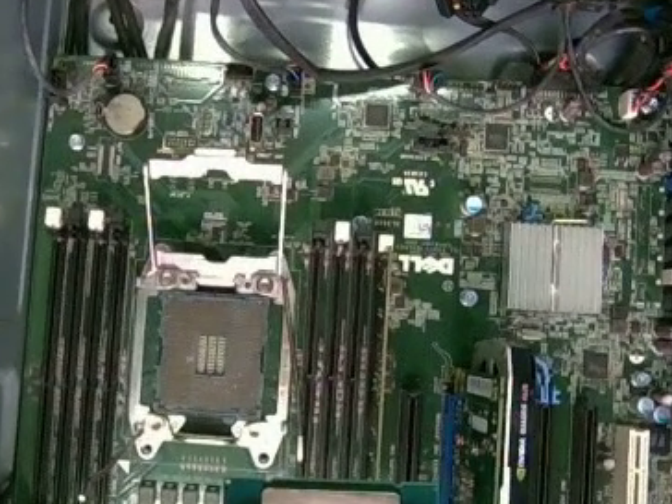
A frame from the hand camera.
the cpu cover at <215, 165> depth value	30.6 cm
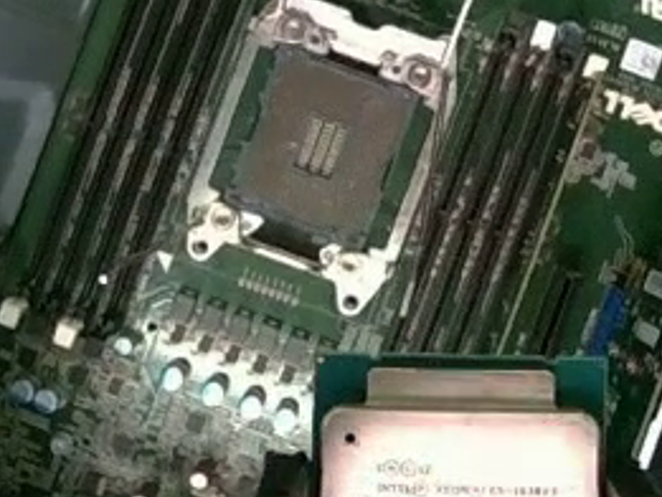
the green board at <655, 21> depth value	34.1 cm
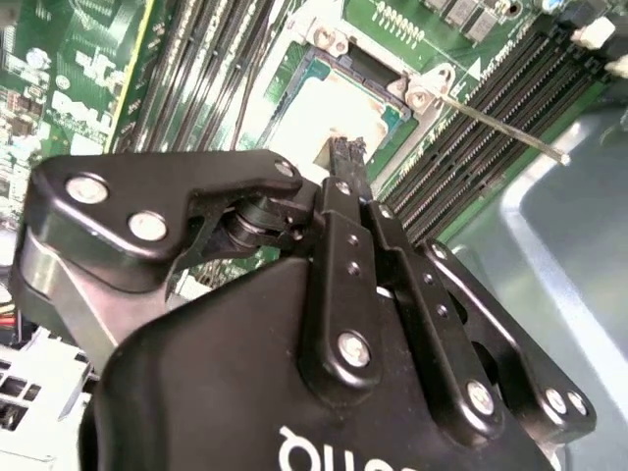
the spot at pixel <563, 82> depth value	15.9 cm
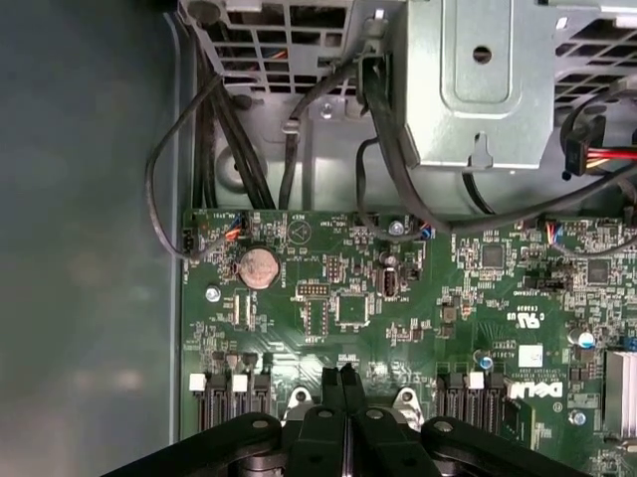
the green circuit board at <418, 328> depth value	20.7 cm
